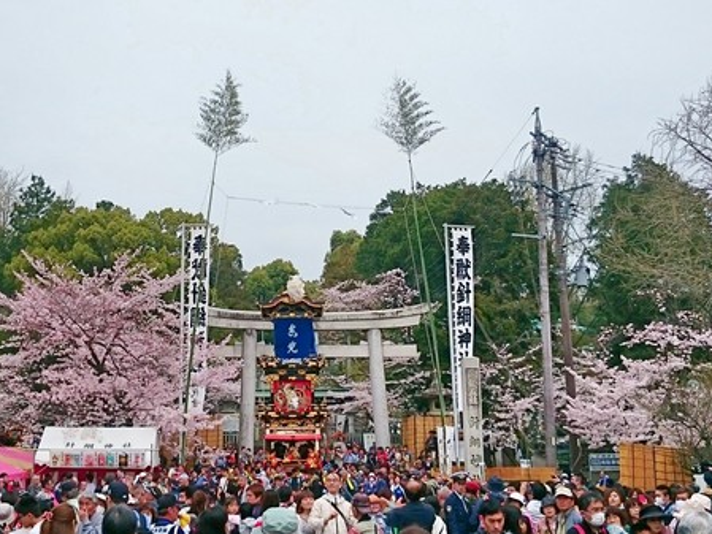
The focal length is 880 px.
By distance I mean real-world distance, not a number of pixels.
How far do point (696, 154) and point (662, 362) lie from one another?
921 cm

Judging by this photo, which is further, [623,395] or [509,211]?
[509,211]

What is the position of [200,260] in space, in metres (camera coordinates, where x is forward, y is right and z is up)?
(29.22, -5.16, 0.21)

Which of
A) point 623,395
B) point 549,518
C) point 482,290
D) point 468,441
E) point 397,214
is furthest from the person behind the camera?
point 397,214

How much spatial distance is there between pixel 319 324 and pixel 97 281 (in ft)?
37.2

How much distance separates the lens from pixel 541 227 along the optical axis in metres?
21.7

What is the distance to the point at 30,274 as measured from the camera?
116 feet

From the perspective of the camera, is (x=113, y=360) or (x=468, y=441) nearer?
(x=468, y=441)

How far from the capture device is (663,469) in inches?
801

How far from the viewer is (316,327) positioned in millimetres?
37128

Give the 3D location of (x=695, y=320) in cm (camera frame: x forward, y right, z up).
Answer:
(2899, 1103, -175)

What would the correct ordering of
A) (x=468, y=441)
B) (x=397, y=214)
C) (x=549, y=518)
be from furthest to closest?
(x=397, y=214), (x=468, y=441), (x=549, y=518)

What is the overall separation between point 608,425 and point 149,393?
1397 centimetres

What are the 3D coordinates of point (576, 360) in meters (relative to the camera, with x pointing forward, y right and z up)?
(32.06, 7.95, -3.37)

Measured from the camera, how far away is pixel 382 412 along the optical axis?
35.5 m

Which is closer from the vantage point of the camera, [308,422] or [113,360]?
[113,360]

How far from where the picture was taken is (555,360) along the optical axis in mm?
35218

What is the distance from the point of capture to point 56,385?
1057 inches

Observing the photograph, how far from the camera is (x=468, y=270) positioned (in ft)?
88.5

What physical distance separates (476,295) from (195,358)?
14446 mm

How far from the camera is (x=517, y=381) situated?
35.6 m

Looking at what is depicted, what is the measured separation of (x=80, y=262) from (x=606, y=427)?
2179 centimetres

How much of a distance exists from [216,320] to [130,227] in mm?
6516
